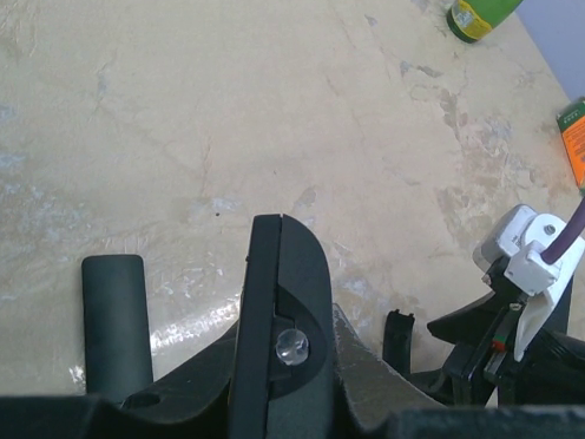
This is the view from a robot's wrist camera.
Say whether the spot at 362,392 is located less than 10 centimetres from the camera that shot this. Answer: yes
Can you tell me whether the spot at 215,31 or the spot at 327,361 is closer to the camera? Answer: the spot at 327,361
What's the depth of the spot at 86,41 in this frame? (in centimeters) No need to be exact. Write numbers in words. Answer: thirty-eight centimetres
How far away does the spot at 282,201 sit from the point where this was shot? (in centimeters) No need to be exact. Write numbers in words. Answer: forty centimetres
